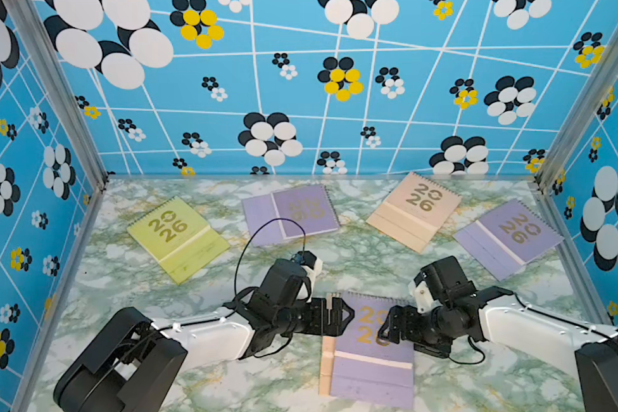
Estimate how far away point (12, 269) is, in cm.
90.5
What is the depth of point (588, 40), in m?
0.970
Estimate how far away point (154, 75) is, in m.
1.038
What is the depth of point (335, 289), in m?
1.016
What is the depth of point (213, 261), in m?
1.069
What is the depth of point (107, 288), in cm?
102.6
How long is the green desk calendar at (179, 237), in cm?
20.4
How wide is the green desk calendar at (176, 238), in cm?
14.3
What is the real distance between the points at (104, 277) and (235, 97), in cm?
50.9
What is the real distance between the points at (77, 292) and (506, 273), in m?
0.952
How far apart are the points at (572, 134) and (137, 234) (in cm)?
107.0
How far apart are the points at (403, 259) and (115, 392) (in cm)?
74.1
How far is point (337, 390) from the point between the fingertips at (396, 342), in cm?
15.0
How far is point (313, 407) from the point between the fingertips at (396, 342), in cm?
20.4
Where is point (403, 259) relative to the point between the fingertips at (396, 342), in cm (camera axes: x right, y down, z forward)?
5.0, -15.0, 15.4
